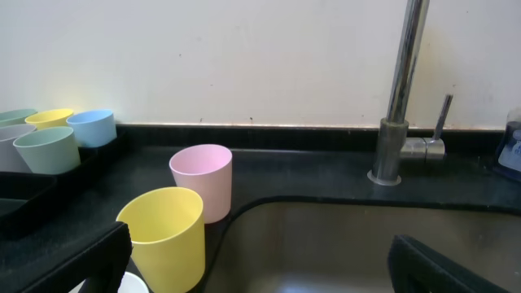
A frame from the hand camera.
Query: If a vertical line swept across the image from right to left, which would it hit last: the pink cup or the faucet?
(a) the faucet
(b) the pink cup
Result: (b) the pink cup
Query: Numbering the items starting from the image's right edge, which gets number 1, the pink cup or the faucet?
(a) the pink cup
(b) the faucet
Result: (b) the faucet
